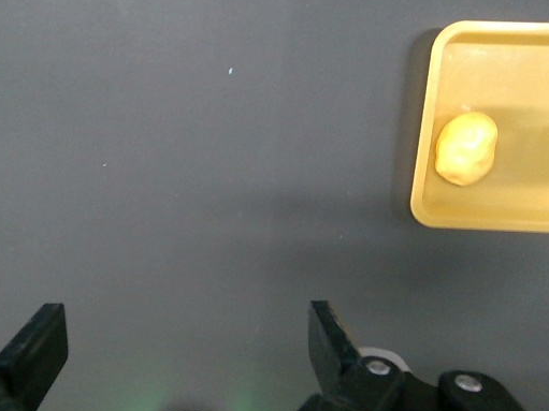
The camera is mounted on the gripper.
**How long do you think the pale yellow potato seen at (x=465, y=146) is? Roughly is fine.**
~9 centimetres

